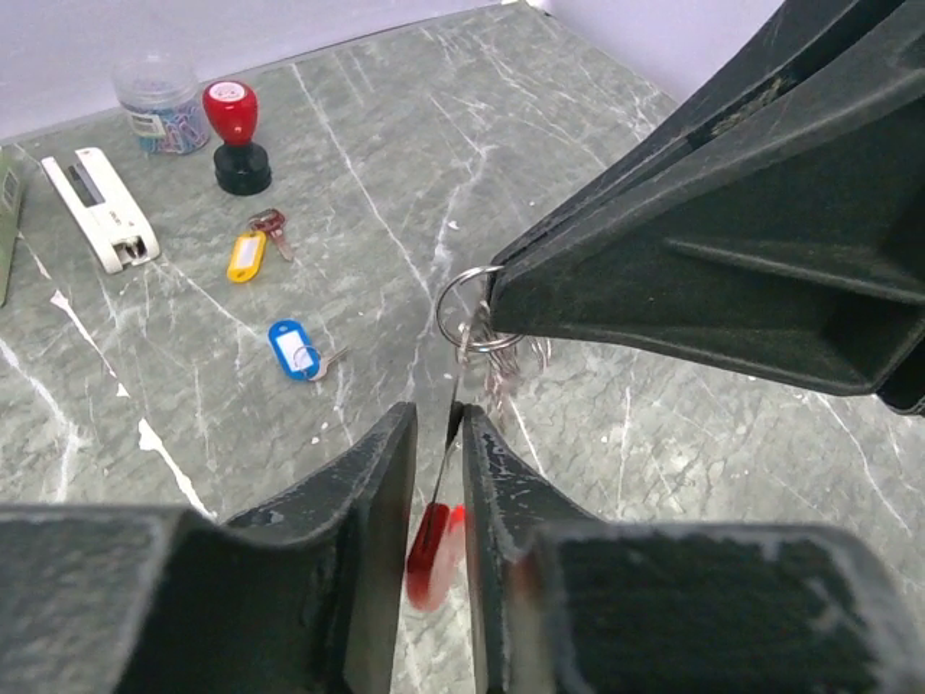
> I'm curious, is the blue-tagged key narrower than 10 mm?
no
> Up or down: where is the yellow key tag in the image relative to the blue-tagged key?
up
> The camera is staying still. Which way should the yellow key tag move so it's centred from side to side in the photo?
right
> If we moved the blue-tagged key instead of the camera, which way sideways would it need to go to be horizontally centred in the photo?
right
